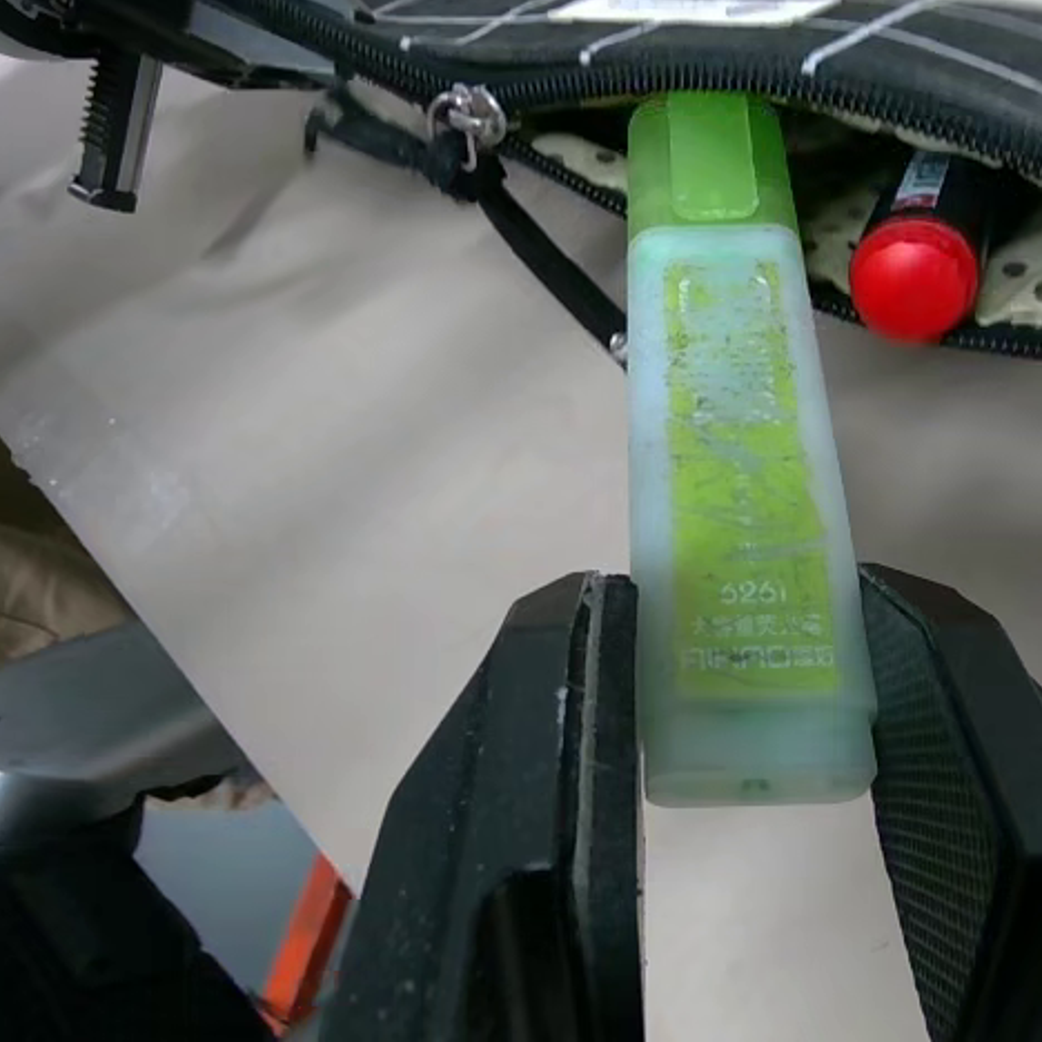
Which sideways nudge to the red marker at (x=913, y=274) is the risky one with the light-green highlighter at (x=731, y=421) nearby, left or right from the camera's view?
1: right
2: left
2
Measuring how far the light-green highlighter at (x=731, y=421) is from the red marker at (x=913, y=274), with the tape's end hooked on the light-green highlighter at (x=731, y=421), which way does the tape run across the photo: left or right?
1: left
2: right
2
